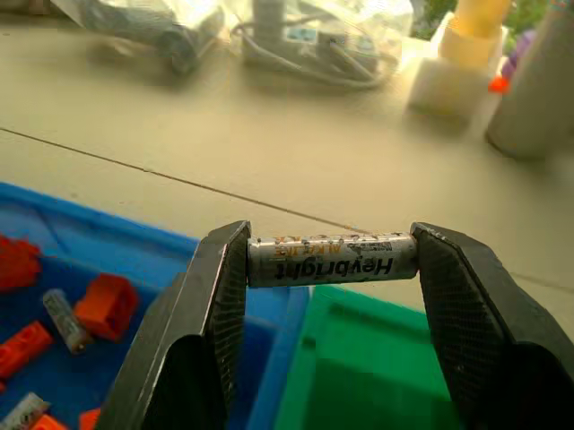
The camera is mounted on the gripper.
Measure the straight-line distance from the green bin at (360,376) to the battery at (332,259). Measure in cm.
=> Looks like 11.9 cm.
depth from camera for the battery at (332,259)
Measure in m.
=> Approximately 0.096 m.
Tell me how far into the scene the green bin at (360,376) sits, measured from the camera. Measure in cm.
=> It's about 18.6 cm away.
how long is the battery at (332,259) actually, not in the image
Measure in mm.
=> close to 46 mm
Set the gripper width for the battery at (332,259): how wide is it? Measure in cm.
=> Approximately 1.3 cm.
